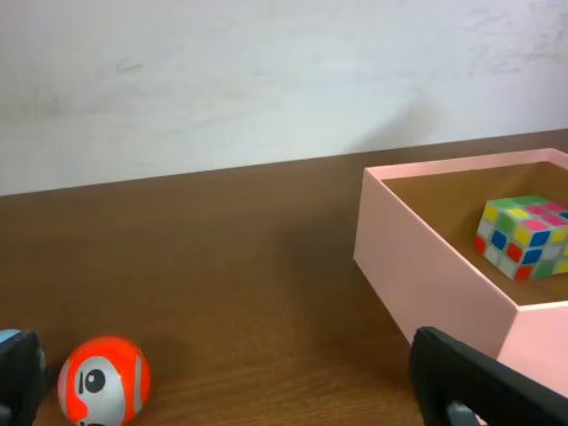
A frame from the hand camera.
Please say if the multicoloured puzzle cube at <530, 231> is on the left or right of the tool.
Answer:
Going by the photo, right.
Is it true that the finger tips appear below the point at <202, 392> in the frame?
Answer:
No.
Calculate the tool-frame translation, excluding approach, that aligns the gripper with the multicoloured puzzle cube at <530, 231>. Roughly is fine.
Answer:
It's 25 centimetres right and 8 centimetres down.
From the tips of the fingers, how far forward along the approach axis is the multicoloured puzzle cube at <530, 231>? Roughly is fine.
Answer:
About 21 centimetres along the axis.
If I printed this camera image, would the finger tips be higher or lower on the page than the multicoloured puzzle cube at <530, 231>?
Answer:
The finger tips are lower in the camera image.
